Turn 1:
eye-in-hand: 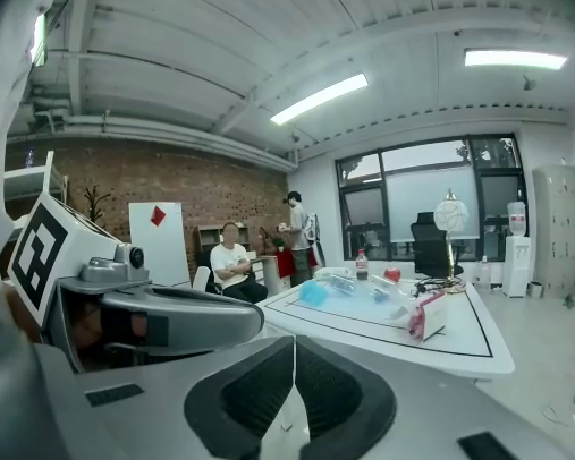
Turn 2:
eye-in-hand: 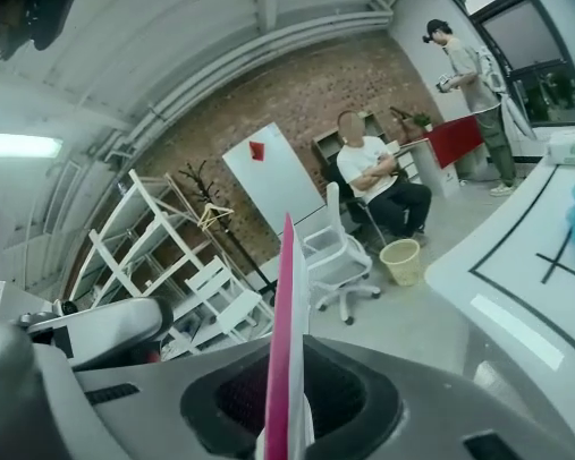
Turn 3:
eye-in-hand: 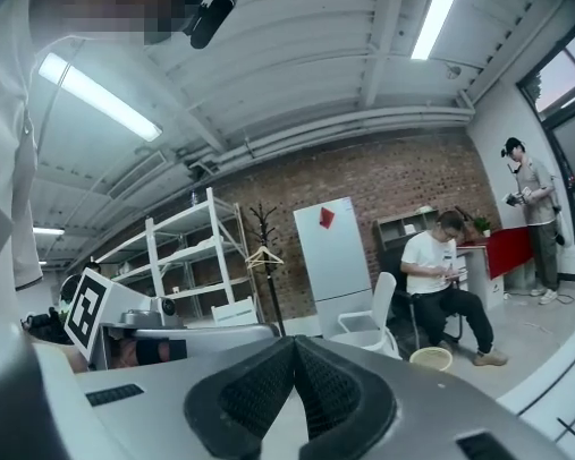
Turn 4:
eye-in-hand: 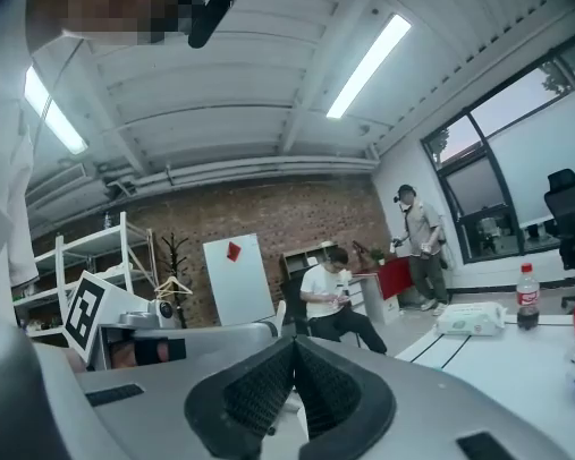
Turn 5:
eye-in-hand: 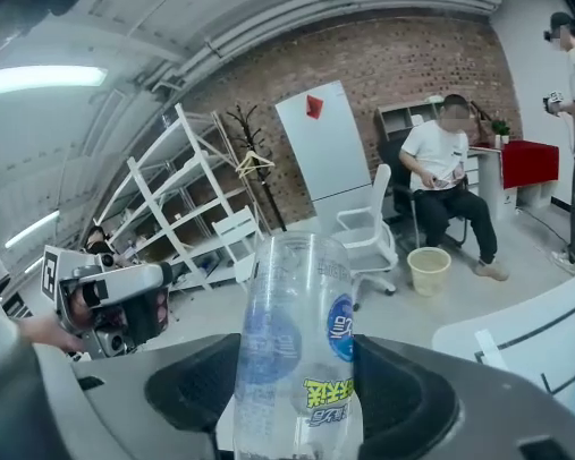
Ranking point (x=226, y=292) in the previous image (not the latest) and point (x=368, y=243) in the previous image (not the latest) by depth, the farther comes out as point (x=368, y=243) in the previous image (not the latest).
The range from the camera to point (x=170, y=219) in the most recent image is 8.3 ft.
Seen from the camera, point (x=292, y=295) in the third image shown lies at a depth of 6.7 ft.
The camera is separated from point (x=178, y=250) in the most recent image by 6.4 ft.
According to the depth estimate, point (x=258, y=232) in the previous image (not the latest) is 7.7 ft from the camera.
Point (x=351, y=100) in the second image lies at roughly 6.1 ft from the camera.
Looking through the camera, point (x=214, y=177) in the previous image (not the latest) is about 7.2 ft away.
